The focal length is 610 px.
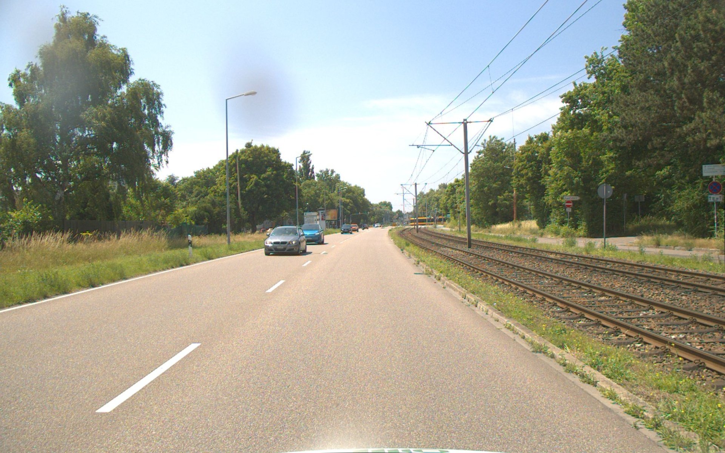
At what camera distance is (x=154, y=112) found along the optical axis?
3975cm

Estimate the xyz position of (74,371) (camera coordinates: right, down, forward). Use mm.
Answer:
(-3036, 1461, 6298)

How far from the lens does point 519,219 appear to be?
259 feet

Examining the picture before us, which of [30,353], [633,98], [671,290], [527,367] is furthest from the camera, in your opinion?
[633,98]

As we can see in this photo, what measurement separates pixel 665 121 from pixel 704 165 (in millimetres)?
8905

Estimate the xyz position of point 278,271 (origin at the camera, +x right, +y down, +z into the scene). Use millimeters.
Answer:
(-2853, 1480, 19350)

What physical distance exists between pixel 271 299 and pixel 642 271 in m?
9.80

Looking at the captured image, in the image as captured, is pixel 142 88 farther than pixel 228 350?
Yes

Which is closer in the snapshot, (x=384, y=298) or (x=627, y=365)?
(x=627, y=365)

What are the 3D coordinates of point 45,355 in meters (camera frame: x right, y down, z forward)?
(-3.79, 1.48, 7.15)

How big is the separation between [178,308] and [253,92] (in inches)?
985

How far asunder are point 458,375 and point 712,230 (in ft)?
100

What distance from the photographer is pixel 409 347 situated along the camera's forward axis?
298 inches

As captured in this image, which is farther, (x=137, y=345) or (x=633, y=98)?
(x=633, y=98)

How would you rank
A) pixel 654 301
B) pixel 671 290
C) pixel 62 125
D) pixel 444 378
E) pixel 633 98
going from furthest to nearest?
1. pixel 62 125
2. pixel 633 98
3. pixel 671 290
4. pixel 654 301
5. pixel 444 378

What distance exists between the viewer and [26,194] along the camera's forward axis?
38.5 meters

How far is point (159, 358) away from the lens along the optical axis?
692cm

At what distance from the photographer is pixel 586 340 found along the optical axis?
7687mm

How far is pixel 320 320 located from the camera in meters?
9.62

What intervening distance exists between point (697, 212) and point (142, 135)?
103ft

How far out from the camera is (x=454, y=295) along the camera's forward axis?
43.8ft

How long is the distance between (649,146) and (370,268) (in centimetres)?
2671

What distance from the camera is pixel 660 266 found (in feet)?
59.2
